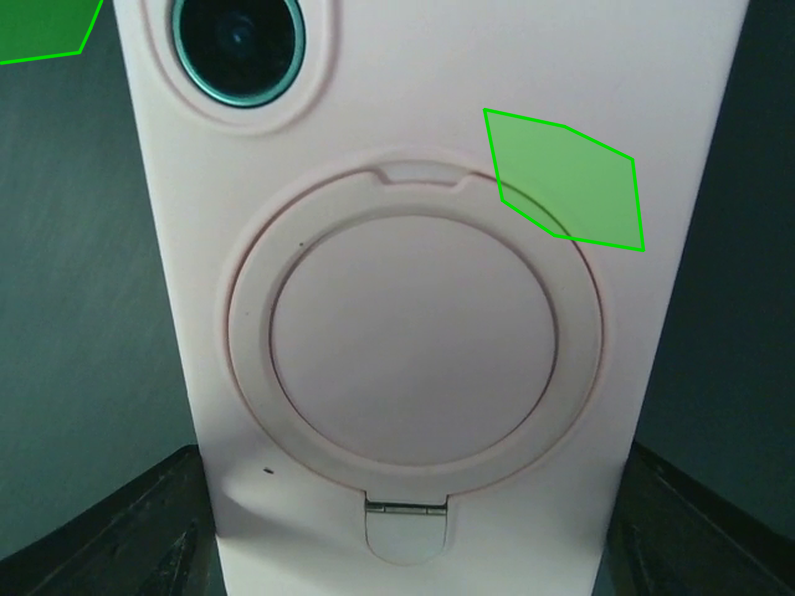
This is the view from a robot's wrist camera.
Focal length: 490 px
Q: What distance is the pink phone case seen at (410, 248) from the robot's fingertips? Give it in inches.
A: 1.9 inches
